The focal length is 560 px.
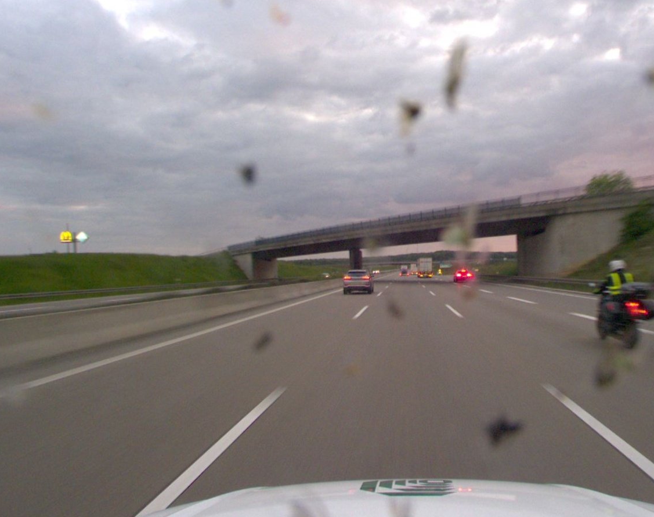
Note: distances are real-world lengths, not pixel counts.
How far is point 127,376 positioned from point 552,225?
4967cm

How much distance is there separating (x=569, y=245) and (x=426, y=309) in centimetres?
3342

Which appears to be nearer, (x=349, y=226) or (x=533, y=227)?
(x=533, y=227)

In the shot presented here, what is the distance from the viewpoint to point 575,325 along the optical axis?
1368 cm

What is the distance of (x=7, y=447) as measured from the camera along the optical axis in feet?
17.3

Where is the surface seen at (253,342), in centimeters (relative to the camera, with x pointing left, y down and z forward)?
(147, 178, 1232)

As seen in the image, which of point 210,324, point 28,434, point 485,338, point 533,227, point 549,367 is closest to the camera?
point 28,434

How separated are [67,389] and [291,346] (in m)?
4.50

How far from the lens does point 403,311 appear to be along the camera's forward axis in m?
19.9

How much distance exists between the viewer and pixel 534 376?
289 inches

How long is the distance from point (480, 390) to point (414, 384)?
33.6 inches

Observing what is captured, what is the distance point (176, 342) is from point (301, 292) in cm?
2283

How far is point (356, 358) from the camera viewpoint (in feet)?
31.5

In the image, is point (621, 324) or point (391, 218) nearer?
point (621, 324)

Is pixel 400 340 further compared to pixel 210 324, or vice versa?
pixel 210 324

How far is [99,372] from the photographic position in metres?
9.04

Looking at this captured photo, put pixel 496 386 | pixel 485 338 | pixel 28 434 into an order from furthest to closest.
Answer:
1. pixel 485 338
2. pixel 496 386
3. pixel 28 434

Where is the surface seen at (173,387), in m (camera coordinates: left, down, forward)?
(1.93, 1.66, 7.60)

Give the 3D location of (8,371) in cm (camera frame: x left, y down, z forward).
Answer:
(487, 175, 954)

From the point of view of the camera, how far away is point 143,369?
9.15 meters

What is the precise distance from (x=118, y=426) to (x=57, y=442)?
591 millimetres

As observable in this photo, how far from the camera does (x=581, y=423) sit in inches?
201

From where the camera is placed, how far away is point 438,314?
18.3 m
